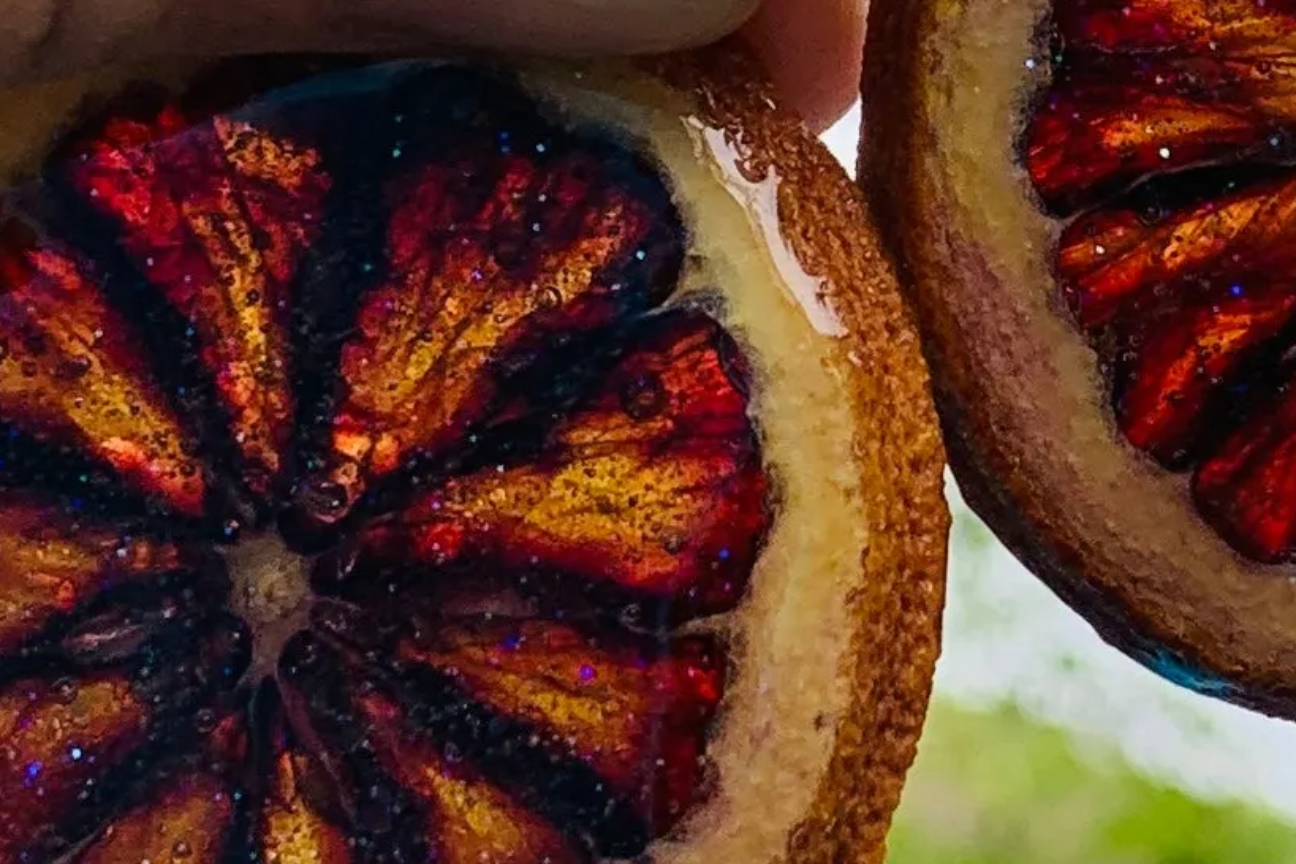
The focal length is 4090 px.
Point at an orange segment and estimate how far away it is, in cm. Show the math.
Pixel: (483, 285)
Endpoints: (296, 502), (600, 144)
Size in the image = √((600 − 296)² + (502 − 144)²) = 470 px
Actual size ≈ 1.6 cm
Depth = focal length × actual size / size in the image = 4090 × 1.6 / 470 = 13.9 cm
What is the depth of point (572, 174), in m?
0.14
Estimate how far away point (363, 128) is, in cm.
14.2
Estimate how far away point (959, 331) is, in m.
0.15
